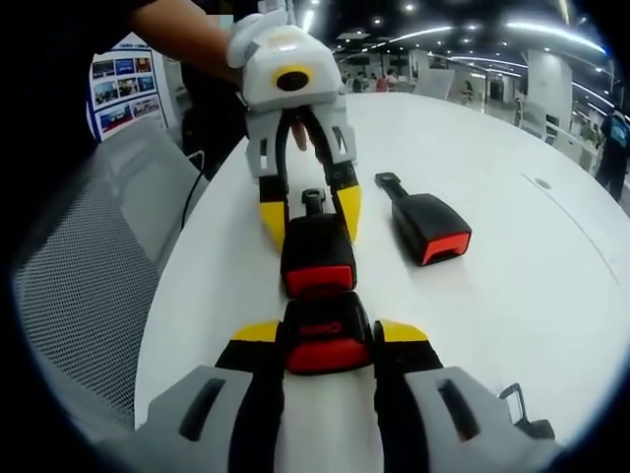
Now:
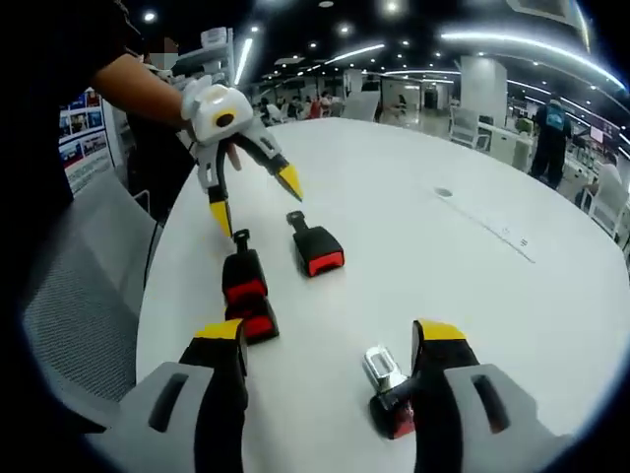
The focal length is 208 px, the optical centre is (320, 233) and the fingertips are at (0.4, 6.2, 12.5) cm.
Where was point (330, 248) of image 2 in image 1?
[455, 227]
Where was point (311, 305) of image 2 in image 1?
[422, 306]
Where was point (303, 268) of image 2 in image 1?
[410, 250]
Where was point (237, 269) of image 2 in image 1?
[306, 242]
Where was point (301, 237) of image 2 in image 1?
[407, 207]
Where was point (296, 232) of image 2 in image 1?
[396, 198]
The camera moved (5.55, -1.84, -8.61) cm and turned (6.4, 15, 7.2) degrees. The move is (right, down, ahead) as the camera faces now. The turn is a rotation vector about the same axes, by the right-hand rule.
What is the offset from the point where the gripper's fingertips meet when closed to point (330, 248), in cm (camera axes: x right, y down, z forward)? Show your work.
In image 1: (455, 227)
Lens distortion: too large to triangulate
Depth by eye ~ 25.1 cm
Right of the camera = (x - centre x) * depth / focal length = (330 - 320) * 25.1 / 208 = 1.2 cm
Down from the camera = (y - centre y) * depth / focal length = (248 - 233) * 25.1 / 208 = 1.8 cm
From the fingertips = (right, down, depth) - fingertips = (1.2, 1.8, 25.1) - (0.4, 6.2, 12.5) = (0.8, -4.4, 12.6) cm
If I closed now, would that point be between the fingertips? no
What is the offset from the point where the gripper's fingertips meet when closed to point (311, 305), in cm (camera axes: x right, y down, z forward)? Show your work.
In image 1: (422, 306)
Lens distortion: too large to triangulate
Depth by eye ~ 22.2 cm
Right of the camera ~ -1.0 cm
Down from the camera ~ 8.1 cm
From the fingertips = (right, down, depth) - fingertips = (-1.0, 8.1, 22.2) - (0.4, 6.2, 12.5) = (-1.4, 1.9, 9.7) cm
If I closed now, would that point be between the fingertips? no
